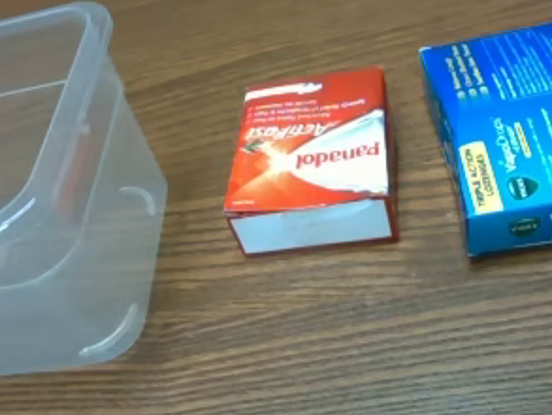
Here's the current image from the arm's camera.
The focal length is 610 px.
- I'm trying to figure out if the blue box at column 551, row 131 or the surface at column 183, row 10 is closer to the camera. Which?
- The blue box at column 551, row 131
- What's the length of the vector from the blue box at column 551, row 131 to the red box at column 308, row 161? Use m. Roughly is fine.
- 0.10 m
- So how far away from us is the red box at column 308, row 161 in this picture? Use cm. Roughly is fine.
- 27 cm
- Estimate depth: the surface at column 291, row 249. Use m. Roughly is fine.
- 0.28 m
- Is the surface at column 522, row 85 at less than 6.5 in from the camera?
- No
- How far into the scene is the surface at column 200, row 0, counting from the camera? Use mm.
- 452 mm
